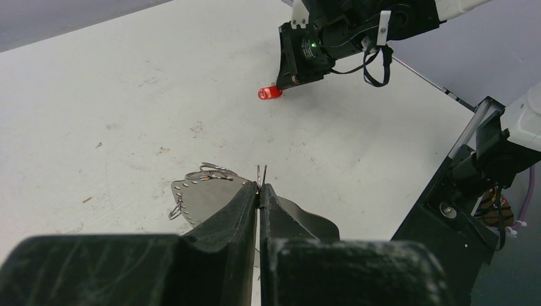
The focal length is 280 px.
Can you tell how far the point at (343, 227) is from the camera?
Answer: 0.425 metres
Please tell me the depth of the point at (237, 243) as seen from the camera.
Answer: 0.073 metres
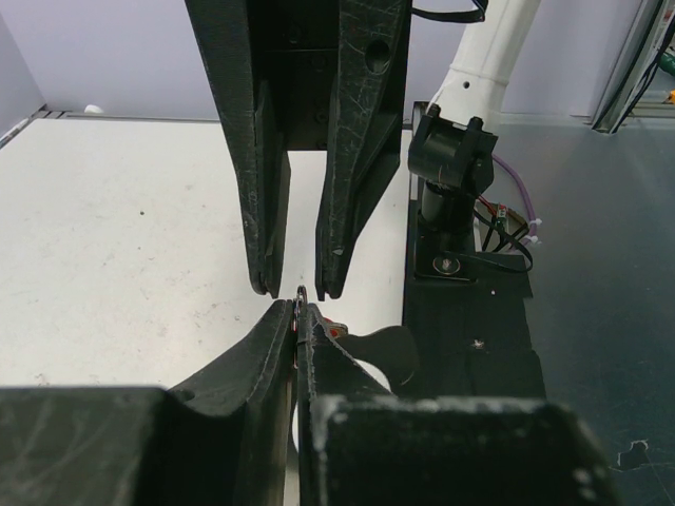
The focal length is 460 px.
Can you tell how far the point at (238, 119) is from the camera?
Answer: 0.149 metres
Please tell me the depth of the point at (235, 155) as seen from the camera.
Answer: 0.151 metres
